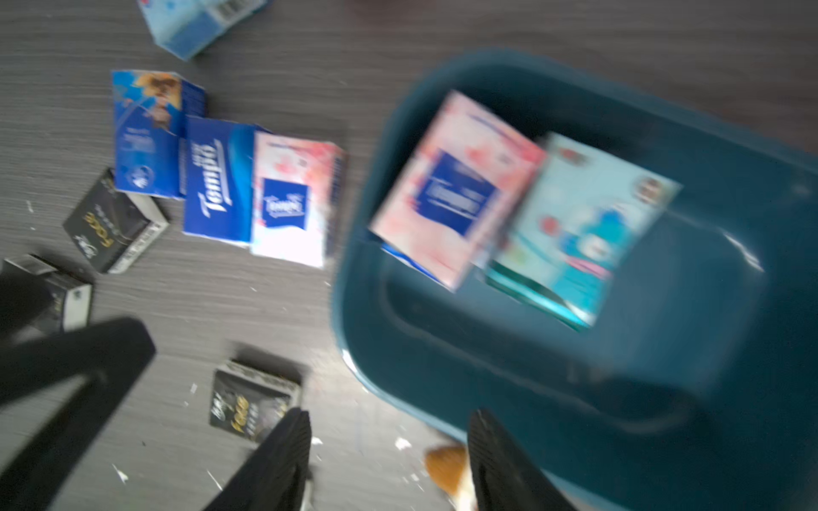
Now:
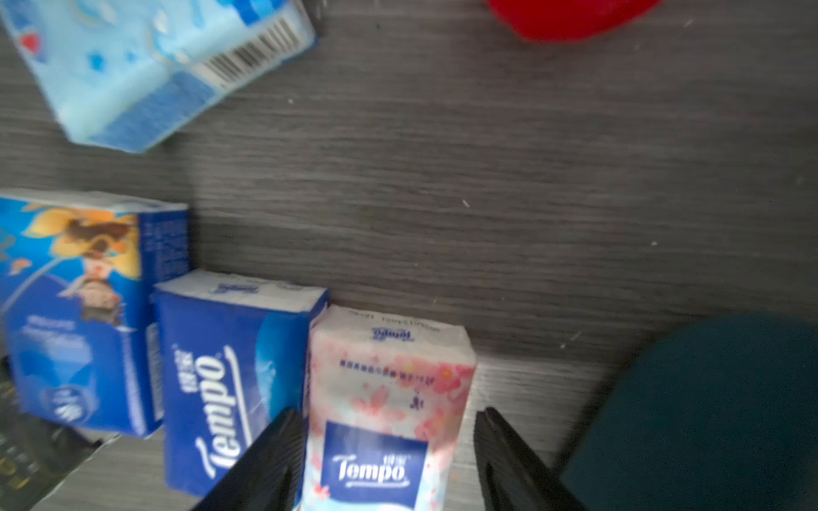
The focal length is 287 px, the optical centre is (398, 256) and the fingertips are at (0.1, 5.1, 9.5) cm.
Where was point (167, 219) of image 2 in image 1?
[195, 89]
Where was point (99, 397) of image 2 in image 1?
[156, 172]
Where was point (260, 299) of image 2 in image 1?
[234, 123]
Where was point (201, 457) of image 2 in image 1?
[200, 204]
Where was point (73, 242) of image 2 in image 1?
[152, 88]
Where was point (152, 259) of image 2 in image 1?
[186, 104]
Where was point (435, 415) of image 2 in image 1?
[313, 170]
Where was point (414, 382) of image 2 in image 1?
[302, 152]
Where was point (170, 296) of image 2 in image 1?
[192, 118]
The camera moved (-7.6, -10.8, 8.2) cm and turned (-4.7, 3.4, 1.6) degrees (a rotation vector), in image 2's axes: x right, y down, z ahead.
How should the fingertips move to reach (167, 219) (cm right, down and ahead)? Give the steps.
In image 1: (195, 89)
Lens distortion: small, but non-square pixels can throw off triangulation
Estimated depth ~ 9.7 cm
Right of the camera = (x - centre x) * depth / focal length = (167 - 398) * 9.7 / 287 = -7.8 cm
Down from the camera = (y - centre y) * depth / focal length = (219 - 256) * 9.7 / 287 = -1.3 cm
From the fingertips = (right, down, depth) - fingertips = (-7.8, -1.3, 9.7) - (0.1, 5.1, 9.5) = (-7.9, -6.4, 0.2) cm
Between the fingers? no
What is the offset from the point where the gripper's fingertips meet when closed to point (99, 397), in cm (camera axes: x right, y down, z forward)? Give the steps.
In image 1: (156, 172)
Lens distortion: small
Without the rotation = (156, 172) rotated by (4.7, -3.4, -1.6) degrees = (115, 148)
Parallax in y = 148 - 397 = -249 px
Pixels from centre = 148 - 256 = -108 px
Depth = (focal length * move down - pixels from centre * move ahead) / parallax = (287 * (-10.8) - (-108) * 8.2) / (-249) = (-3099.6 - (-885.6)) / (-249) = -2214 / (-249) = 8.9 cm
Right of the camera ~ -9.3 cm
Down from the camera ~ 4.1 cm
From the fingertips = (right, down, depth) - fingertips = (-9.3, 4.1, 8.9) - (0.1, 5.1, 9.5) = (-9.4, -1.0, -0.6) cm
Between the fingers? no
